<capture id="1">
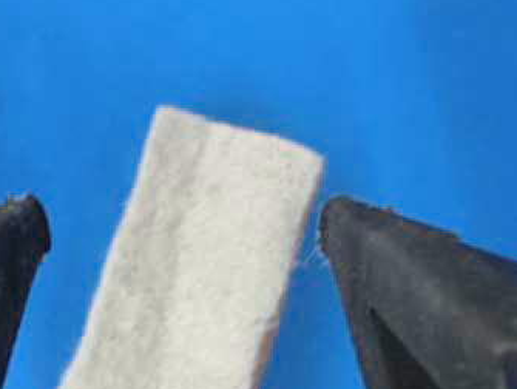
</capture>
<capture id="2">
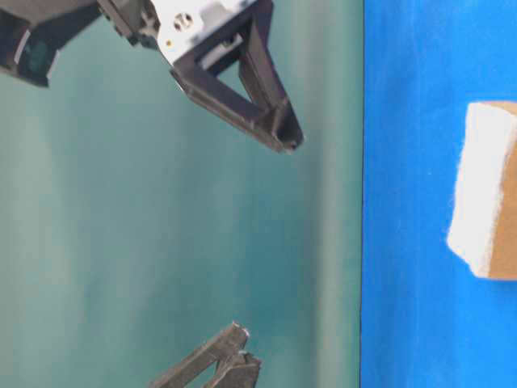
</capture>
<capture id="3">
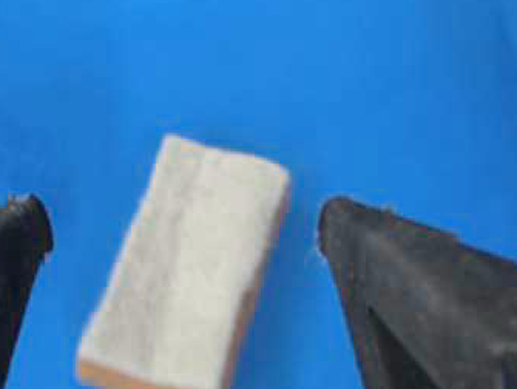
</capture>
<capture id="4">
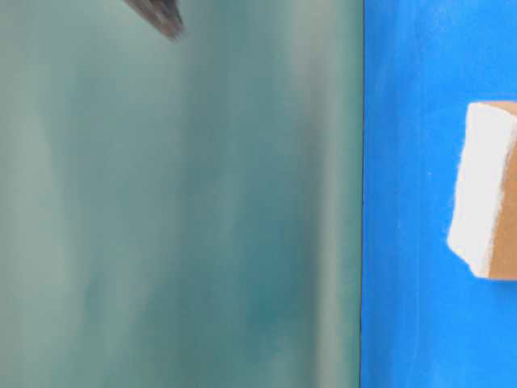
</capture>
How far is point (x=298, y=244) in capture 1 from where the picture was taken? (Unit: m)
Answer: 0.31 metres
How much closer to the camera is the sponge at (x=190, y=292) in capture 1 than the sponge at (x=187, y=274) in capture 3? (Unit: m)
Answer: 0.09 metres
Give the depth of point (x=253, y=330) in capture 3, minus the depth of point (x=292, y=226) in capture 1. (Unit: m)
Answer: 0.10 metres
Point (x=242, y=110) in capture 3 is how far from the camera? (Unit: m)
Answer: 0.47 metres
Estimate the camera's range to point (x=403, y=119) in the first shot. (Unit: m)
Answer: 0.35 metres
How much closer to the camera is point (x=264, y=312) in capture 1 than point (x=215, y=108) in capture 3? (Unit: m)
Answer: 0.17 metres
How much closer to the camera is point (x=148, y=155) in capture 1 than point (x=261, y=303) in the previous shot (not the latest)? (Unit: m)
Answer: 0.10 metres
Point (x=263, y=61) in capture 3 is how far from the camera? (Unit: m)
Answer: 0.48 metres
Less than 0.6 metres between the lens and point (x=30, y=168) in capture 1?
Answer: Yes
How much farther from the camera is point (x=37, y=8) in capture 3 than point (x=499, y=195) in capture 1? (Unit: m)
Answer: 0.15 metres
